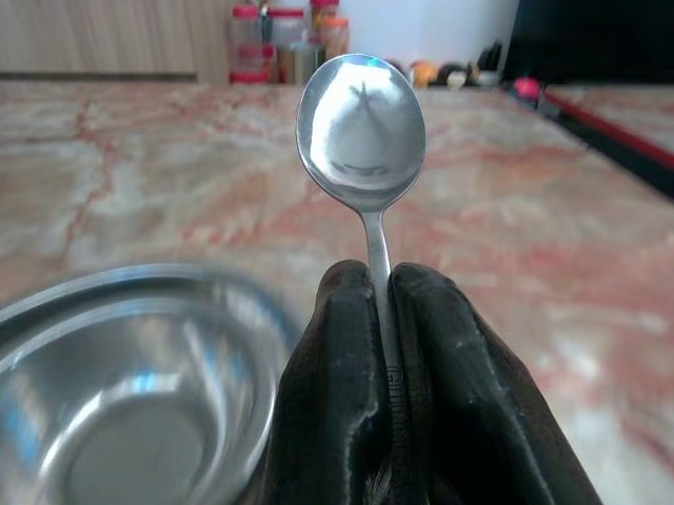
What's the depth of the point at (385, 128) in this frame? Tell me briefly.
From where the picture was taken, the point at (385, 128) is about 5.3 inches away.
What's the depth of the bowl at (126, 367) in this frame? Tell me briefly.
From where the picture was taken, the bowl at (126, 367) is about 7.8 inches away.
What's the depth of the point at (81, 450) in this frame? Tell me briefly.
From where the picture was taken, the point at (81, 450) is about 7.0 inches away.
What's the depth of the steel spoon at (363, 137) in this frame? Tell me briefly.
From where the picture was taken, the steel spoon at (363, 137) is about 5.2 inches away.
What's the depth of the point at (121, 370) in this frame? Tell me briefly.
From where the picture was taken, the point at (121, 370) is about 7.7 inches away.
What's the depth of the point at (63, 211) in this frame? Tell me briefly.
From where the picture was taken, the point at (63, 211) is about 14.7 inches away.
